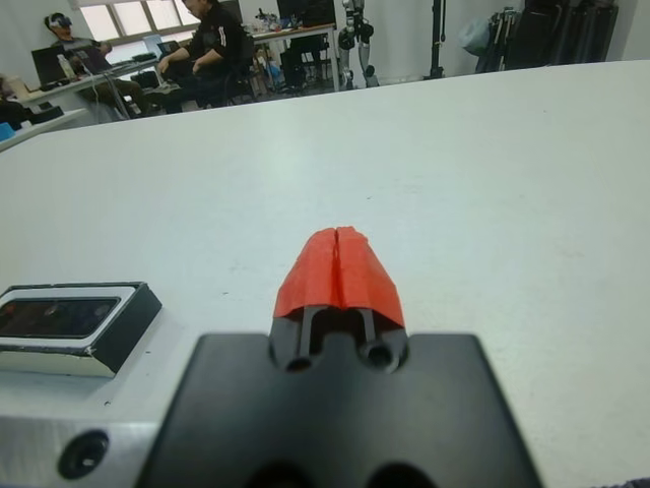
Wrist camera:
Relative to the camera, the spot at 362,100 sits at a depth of 524 mm.
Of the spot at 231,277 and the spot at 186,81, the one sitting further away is the spot at 186,81.
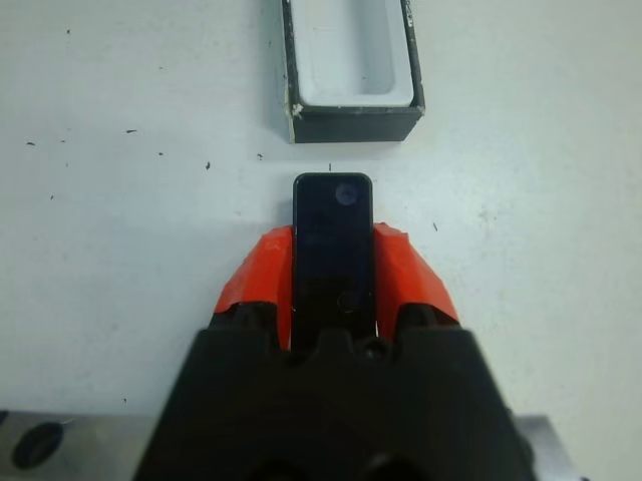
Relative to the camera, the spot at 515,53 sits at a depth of 141 mm.
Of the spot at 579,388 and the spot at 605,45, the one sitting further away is the spot at 605,45.
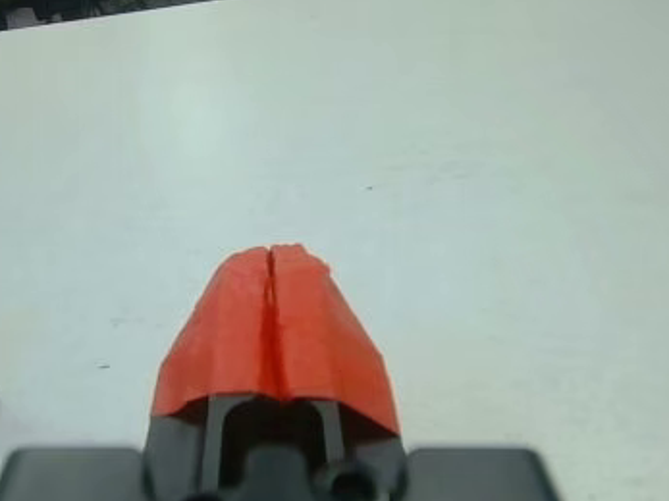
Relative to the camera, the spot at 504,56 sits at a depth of 384 mm.
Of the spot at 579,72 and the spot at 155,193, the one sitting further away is the spot at 579,72.
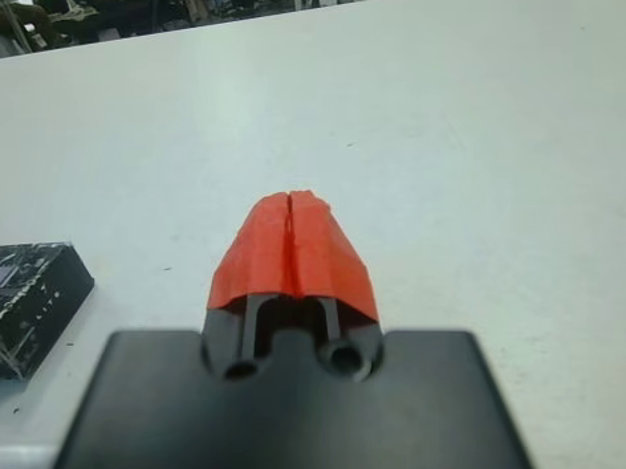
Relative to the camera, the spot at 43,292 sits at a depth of 153 mm.
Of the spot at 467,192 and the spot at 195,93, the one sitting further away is the spot at 195,93.
